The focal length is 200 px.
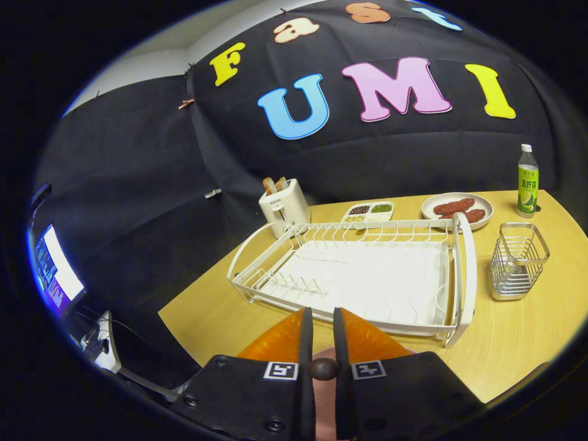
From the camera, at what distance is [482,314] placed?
0.498ft

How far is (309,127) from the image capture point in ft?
2.29

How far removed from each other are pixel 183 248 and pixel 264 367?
3.212 ft

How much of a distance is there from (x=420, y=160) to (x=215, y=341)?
0.85m

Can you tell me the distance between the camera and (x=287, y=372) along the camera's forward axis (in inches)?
2.32

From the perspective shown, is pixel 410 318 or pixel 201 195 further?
pixel 201 195

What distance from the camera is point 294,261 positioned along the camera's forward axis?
0.51m

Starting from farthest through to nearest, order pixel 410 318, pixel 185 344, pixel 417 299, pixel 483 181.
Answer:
pixel 483 181 → pixel 185 344 → pixel 417 299 → pixel 410 318

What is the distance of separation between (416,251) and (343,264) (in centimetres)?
16.3

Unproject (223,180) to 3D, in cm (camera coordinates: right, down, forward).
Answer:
(-37.4, -23.9, 98.6)

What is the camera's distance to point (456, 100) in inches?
15.11

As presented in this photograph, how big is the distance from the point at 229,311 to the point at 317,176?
638 millimetres

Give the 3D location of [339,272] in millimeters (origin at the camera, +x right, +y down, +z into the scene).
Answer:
(92, 125, 397)

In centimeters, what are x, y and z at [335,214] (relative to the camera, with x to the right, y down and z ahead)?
(14.5, -2.4, 68.8)

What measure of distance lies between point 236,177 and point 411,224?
0.85 m

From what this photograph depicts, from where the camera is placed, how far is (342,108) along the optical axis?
1.987 feet

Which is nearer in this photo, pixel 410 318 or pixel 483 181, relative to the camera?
pixel 410 318

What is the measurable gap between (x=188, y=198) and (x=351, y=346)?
1.01 metres

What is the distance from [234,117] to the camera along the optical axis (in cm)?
81.2

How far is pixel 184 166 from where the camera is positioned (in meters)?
0.87

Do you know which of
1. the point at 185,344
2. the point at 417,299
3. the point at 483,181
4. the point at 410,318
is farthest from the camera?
the point at 483,181

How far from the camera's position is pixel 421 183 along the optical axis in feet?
2.00

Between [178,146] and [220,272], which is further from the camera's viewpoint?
[178,146]
